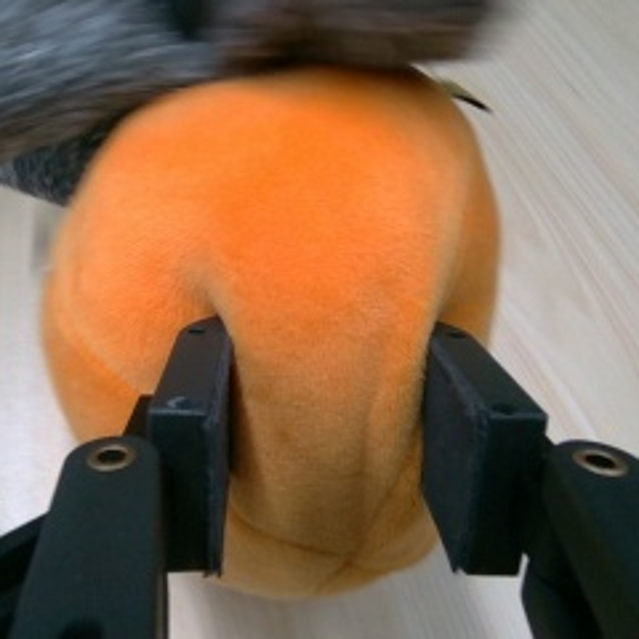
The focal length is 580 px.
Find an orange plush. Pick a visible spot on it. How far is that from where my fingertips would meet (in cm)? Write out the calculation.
Where the fingertips would meet: pixel (309, 353), depth: about 11.2 cm
Orange plush: pixel (286, 203), depth: about 11.0 cm
Ahead = object depth - fingertip depth = 11.0 - 11.2 = -0.2 cm
Right of the fingertips: about -0.4 cm
Down from the fingertips: about -2.8 cm
Distance = sqrt(ahead^2 + right^2 + down^2) = sqrt((-0.2)^2 + (-0.4)^2 + (-2.8)^2) = 2.8 cm
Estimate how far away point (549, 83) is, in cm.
34.7
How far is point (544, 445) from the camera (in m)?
0.07
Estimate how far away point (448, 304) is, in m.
0.10
